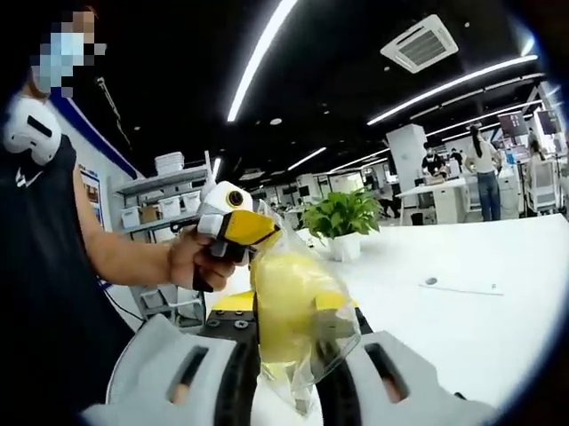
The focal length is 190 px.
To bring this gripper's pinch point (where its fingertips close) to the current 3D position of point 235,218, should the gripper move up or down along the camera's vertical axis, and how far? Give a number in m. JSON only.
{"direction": "up", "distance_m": 0.047}

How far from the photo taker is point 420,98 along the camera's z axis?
100.38 inches

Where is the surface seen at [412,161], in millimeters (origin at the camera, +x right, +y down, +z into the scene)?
(3631, -1357, 4328)

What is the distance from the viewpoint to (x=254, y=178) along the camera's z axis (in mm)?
5781

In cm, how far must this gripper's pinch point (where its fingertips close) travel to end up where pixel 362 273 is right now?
59.9

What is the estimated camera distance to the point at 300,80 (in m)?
2.307

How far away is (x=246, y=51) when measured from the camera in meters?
1.515

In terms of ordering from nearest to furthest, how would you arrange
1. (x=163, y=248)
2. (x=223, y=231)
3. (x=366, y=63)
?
1. (x=223, y=231)
2. (x=163, y=248)
3. (x=366, y=63)

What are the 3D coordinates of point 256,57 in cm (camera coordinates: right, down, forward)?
(-29.6, -154.4, 141.3)

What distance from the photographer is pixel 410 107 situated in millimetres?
3403

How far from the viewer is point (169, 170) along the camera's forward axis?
2.114 meters

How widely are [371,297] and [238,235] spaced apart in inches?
18.96

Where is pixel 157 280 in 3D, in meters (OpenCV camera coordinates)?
(-0.204, 0.115, 0.232)

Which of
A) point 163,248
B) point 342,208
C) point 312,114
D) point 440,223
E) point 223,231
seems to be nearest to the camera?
point 223,231

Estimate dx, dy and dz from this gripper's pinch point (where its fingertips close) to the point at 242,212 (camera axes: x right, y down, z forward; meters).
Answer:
(-0.047, -0.053, 0.026)

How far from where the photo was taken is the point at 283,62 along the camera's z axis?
6.087ft

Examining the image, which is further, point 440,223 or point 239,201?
point 440,223

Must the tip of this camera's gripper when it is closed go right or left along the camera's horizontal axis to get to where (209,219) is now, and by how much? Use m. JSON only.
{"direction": "left", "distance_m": 0.088}

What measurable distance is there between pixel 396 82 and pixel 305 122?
2124mm

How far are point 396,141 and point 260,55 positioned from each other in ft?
16.018

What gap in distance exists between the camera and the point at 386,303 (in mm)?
401

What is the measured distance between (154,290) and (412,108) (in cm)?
637.7

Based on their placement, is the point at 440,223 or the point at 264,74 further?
the point at 440,223

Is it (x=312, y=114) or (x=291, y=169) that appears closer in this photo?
(x=312, y=114)

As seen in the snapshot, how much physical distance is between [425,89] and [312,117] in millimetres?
2609

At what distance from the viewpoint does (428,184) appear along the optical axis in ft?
9.930

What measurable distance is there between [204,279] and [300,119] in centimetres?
392.1
